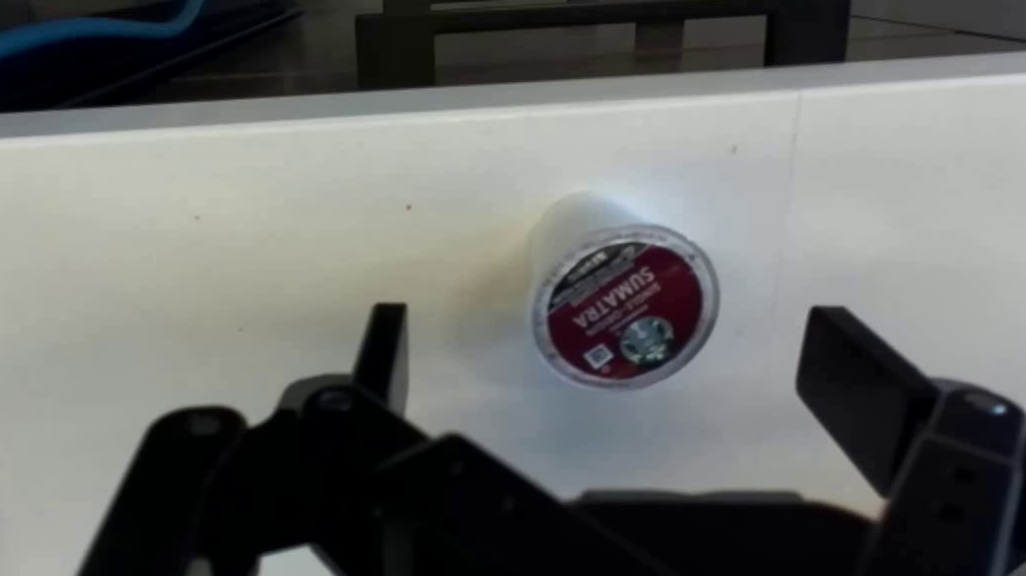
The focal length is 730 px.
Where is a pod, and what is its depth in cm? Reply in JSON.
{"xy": [626, 304], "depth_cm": 19.0}
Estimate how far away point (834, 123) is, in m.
0.219
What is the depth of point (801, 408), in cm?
26.1
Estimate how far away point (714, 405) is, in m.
0.259
